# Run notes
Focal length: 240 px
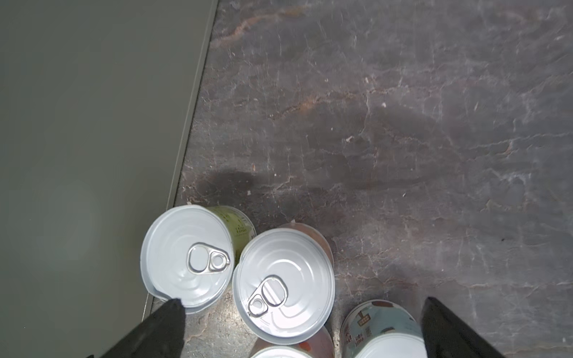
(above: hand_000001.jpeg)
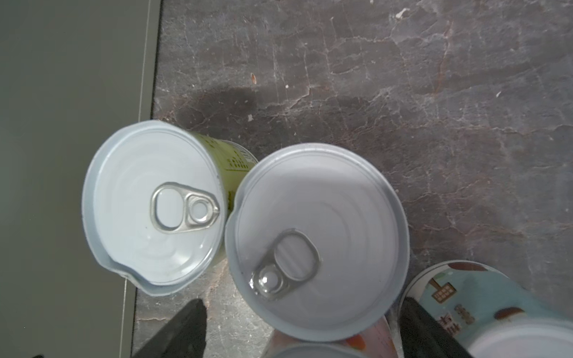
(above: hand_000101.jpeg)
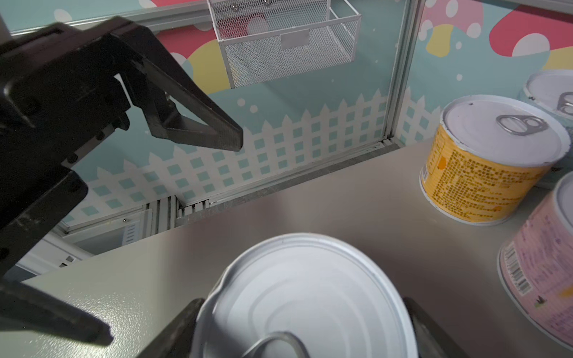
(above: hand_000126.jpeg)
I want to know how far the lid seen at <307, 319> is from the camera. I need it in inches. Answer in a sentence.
The depth is 3.2 inches.

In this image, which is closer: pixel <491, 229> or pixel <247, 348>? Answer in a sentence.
The nearer one is pixel <247, 348>.

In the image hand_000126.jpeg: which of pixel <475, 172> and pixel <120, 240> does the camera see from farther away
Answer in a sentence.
I think pixel <120, 240>.

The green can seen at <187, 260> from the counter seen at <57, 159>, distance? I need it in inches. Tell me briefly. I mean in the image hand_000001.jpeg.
Roughly 8.5 inches in a straight line.

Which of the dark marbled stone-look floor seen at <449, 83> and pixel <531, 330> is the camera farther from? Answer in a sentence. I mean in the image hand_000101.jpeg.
The dark marbled stone-look floor seen at <449, 83> is deeper.

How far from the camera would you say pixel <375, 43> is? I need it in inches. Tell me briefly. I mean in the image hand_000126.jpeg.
24.9 inches, roughly.

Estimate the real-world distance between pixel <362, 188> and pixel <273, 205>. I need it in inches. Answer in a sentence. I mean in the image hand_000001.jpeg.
I'd say 3.5 inches.

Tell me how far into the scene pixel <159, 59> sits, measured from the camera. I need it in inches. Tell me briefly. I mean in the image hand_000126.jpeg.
Roughly 5.3 inches from the viewpoint.

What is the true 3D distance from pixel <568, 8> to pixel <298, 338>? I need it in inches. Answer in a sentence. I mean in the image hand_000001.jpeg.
It comes to 14.7 inches.

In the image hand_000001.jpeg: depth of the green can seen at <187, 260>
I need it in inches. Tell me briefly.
7.5 inches.

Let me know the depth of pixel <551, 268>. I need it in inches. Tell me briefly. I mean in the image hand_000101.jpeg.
About 5.0 inches.

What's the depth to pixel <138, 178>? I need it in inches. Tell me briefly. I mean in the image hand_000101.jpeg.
4.7 inches or so.

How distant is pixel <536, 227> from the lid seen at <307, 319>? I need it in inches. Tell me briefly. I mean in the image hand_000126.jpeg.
Close to 5.7 inches.

